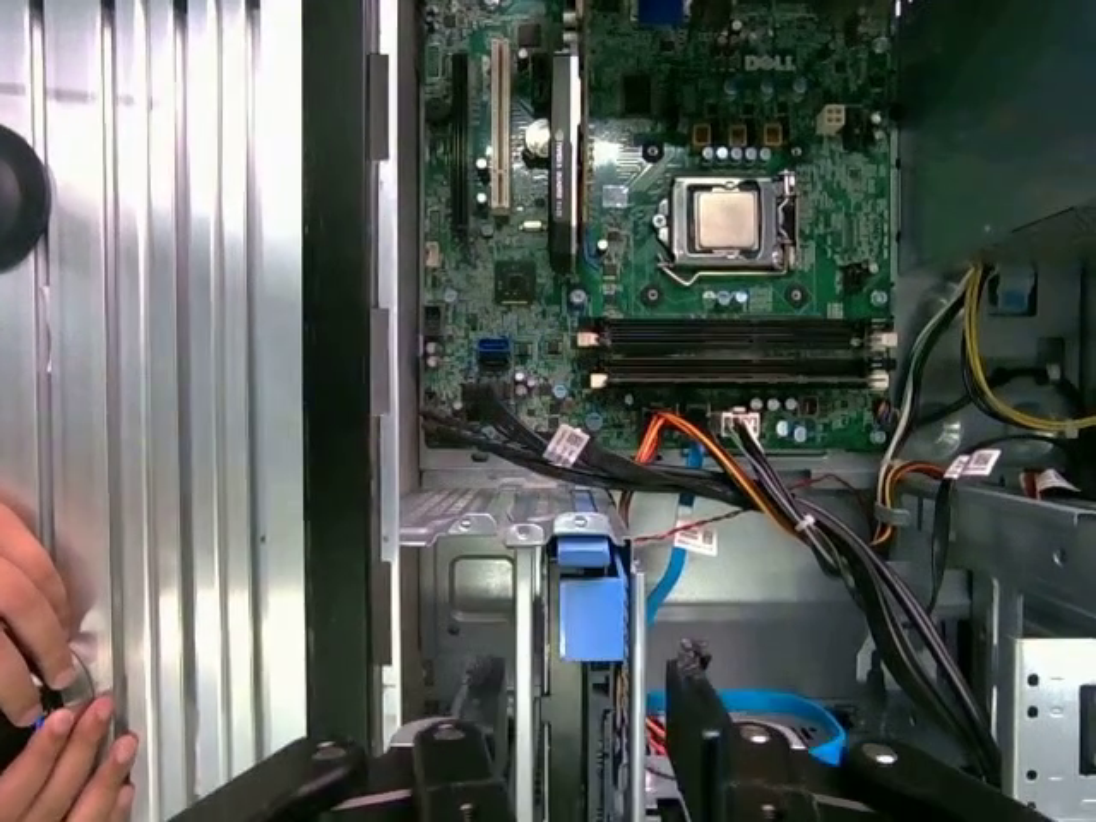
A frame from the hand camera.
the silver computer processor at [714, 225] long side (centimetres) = 7.2
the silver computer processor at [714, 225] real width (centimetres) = 4.9
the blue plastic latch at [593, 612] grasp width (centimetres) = 2.1
